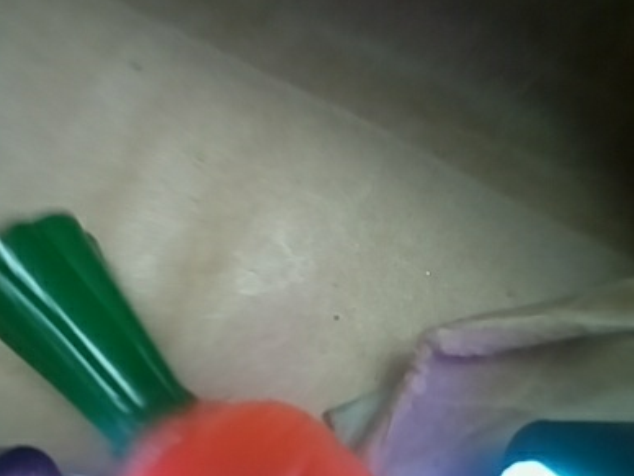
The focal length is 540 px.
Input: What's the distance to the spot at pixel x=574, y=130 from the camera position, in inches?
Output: Approximately 3.8 in.
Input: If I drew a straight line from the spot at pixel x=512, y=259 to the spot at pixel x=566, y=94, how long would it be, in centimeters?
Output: Approximately 2.9 cm.
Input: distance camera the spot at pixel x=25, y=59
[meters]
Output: Approximately 0.091 m.
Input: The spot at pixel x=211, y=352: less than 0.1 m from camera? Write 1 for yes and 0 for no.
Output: 1
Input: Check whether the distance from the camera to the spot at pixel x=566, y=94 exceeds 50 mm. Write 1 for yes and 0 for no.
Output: 1
